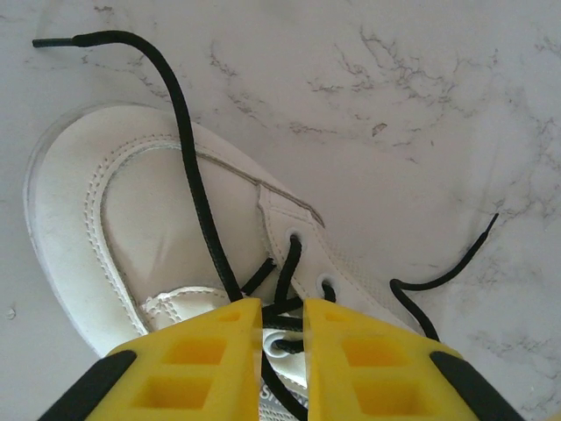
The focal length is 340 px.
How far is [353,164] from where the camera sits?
20.1 centimetres

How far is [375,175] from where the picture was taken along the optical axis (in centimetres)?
20.8

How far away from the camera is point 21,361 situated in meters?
0.123

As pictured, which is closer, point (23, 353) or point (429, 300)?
point (23, 353)

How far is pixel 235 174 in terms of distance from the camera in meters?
0.116

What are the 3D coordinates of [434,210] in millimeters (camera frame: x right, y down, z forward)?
(104, 1, 230)

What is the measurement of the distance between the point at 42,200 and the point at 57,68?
0.068 metres

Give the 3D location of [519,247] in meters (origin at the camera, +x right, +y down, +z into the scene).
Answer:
(0.193, 0.031, 0.273)

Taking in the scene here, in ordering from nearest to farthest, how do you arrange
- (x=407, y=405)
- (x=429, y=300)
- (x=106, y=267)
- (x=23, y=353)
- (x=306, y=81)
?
(x=407, y=405), (x=106, y=267), (x=23, y=353), (x=306, y=81), (x=429, y=300)

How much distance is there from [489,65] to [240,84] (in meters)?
0.221

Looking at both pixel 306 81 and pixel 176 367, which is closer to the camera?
pixel 176 367

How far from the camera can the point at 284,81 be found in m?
0.183

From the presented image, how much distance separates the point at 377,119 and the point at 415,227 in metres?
0.073

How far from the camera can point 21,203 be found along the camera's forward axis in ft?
0.416

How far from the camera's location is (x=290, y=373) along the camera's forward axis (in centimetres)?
11.0

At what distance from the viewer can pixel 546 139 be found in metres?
0.305

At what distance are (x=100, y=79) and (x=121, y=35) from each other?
0.020 m
